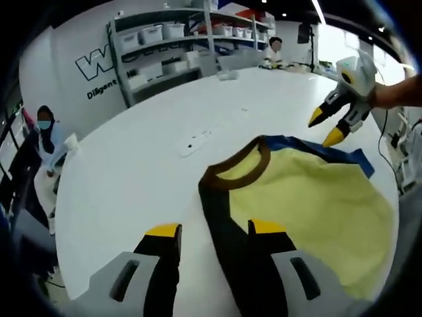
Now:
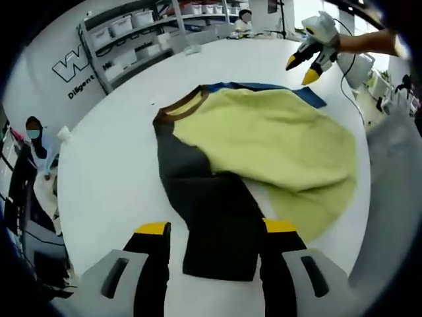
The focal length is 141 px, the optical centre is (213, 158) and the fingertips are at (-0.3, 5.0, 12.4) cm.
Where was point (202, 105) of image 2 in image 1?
[265, 172]
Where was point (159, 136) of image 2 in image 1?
[209, 215]
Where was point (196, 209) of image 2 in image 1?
out of view
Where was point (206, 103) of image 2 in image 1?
[269, 168]
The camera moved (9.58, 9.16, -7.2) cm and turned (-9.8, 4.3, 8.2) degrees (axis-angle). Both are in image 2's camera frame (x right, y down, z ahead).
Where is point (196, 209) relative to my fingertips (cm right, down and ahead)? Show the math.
Same point in image 1: out of view, so can't triangulate
Depth ≈ 15.5 cm
Right of the camera ≈ -2.1 cm
Down from the camera ≈ 5.9 cm
From the fingertips = (right, down, depth) - fingertips = (-2.1, 5.9, 15.5) - (-0.3, 5.0, 12.4) = (-1.8, 0.9, 3.1) cm
If I closed now, would that point be between the fingertips? no
